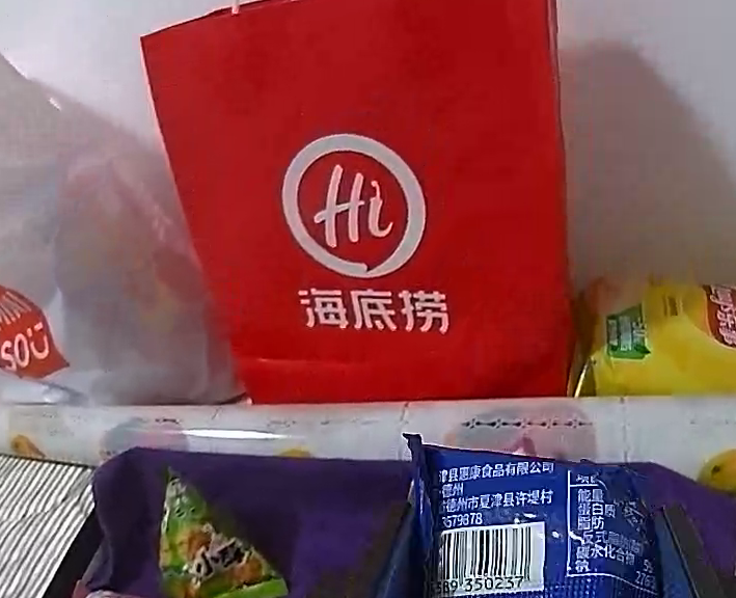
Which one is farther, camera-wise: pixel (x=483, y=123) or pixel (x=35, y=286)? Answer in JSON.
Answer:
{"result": "pixel (x=35, y=286)"}
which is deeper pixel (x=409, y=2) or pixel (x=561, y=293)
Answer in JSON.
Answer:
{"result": "pixel (x=561, y=293)"}
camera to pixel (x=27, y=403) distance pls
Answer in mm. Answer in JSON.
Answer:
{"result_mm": 464}
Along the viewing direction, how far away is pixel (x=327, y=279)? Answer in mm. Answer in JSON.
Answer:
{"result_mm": 375}
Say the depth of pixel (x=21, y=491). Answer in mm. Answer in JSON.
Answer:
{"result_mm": 437}
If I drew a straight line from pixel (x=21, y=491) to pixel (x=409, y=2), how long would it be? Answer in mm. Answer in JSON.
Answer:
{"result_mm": 435}
